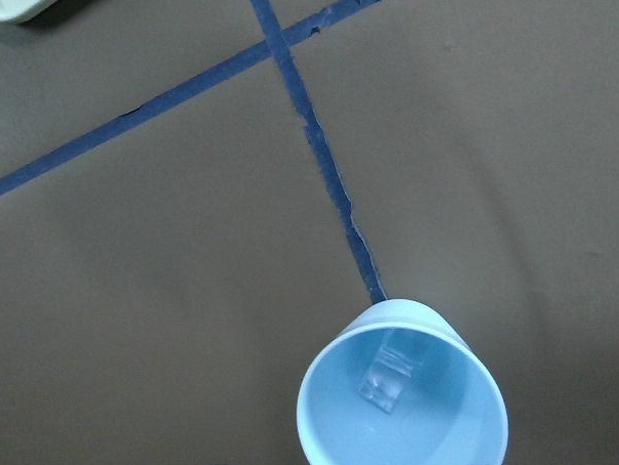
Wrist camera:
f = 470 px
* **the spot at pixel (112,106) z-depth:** 298 mm
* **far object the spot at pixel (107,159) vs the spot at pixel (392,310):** the spot at pixel (107,159)
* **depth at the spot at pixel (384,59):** 261 mm
